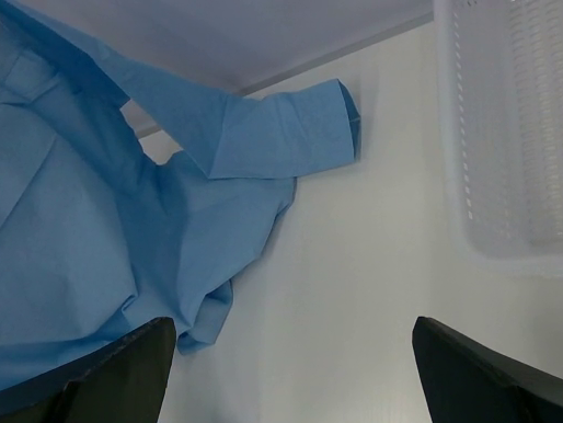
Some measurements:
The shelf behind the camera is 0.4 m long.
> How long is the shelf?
The shelf is 0.4 m long.
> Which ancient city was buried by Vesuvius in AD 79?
Pompeii was buried when Vesuvius erupted in AD 79.
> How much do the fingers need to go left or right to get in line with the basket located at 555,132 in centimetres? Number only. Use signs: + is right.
24.2
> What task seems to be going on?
A gripper seems to be handling a garment, perhaps to fold it or put it away.
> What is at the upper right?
A white plastic basket with small holes
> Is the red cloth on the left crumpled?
The cloth on the left is crumpled, but it is blue, not red.
